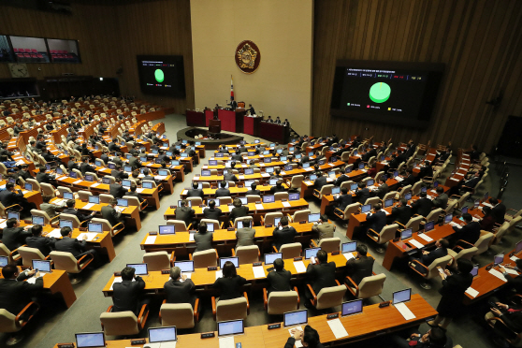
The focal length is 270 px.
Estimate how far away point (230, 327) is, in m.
3.658
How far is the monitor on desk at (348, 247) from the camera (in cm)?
537.3
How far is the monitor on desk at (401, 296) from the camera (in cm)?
420.7
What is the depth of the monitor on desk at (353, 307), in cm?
401.6
